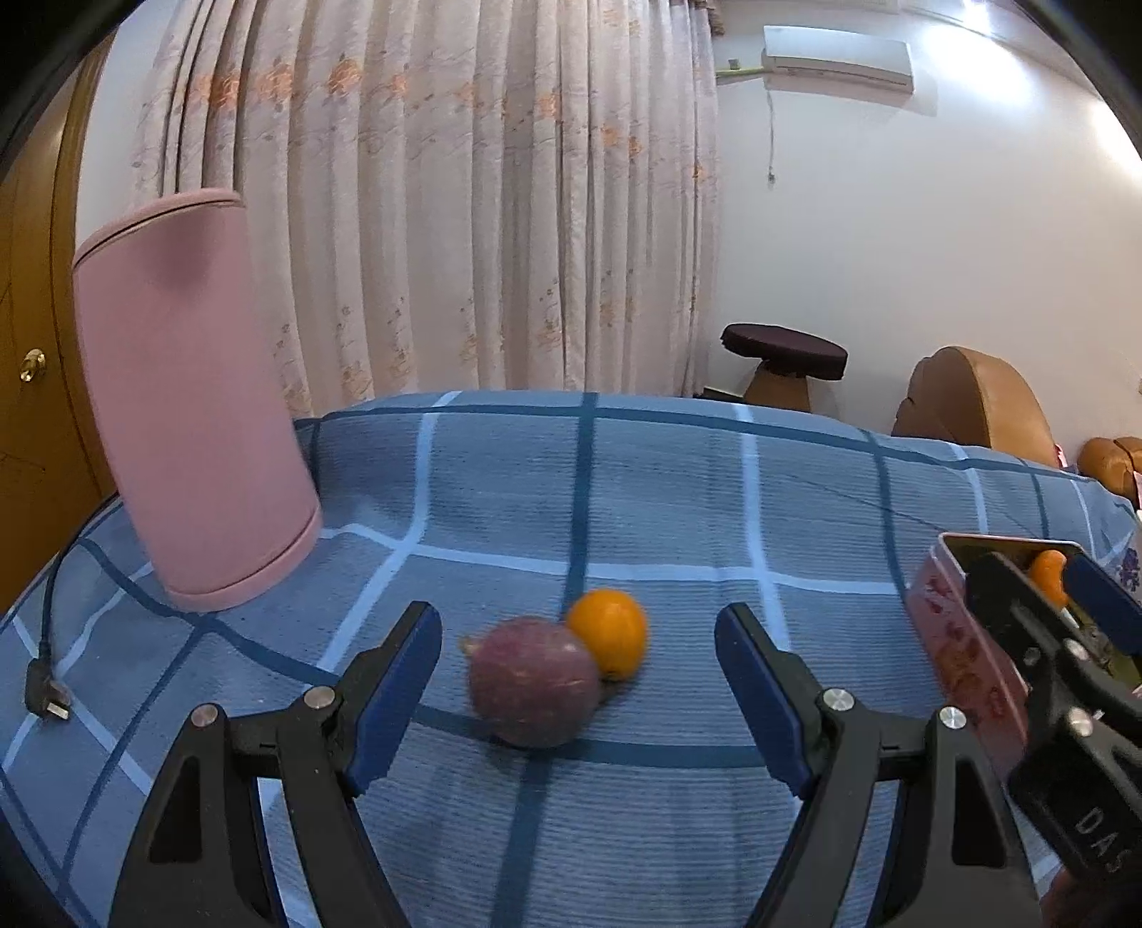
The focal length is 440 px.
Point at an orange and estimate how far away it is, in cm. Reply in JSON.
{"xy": [608, 619], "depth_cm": 17.2}
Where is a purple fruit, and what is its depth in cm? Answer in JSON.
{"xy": [533, 678], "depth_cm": 13.2}
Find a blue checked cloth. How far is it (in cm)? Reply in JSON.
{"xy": [489, 507], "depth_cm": 26.3}
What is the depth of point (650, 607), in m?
0.21
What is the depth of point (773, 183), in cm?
174.4
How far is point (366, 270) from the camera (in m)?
0.80
